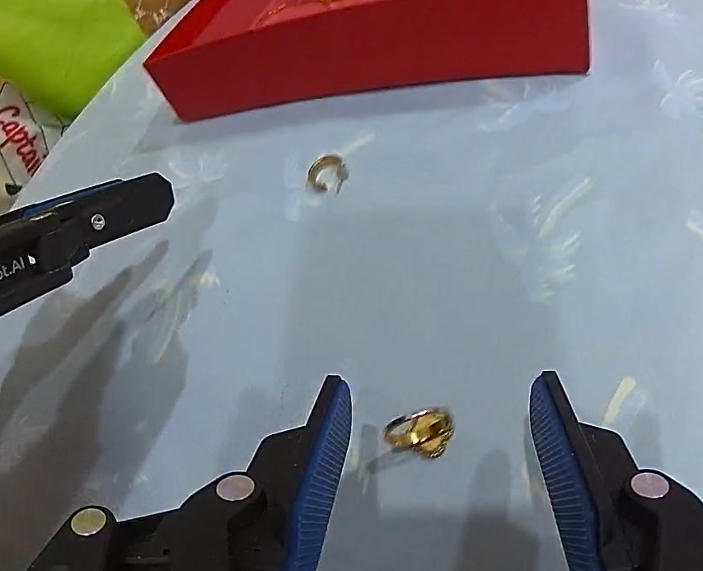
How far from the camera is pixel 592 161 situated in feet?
0.58

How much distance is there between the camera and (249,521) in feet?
0.26

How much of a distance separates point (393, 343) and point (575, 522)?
0.10 metres

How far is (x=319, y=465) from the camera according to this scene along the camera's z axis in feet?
0.31

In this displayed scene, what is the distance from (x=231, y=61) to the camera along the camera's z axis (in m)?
0.25

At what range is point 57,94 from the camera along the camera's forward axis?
0.40 m

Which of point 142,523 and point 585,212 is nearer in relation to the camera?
point 142,523

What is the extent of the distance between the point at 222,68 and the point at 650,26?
0.757 feet

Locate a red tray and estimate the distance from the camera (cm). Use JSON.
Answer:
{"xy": [388, 49], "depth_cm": 22.1}

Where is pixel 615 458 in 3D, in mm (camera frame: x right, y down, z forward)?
(47, 33, 81)

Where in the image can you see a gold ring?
[421,429]

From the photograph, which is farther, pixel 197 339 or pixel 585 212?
pixel 197 339

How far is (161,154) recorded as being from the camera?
11.47 inches

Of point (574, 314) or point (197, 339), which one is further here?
point (197, 339)

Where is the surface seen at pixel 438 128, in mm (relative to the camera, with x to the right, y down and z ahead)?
(37, -69, 217)

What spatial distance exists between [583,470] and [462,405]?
71mm

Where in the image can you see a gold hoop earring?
(324,172)

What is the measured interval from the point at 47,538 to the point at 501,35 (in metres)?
0.30

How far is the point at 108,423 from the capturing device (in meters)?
0.20

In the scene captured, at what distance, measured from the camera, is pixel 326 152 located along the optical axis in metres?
0.23
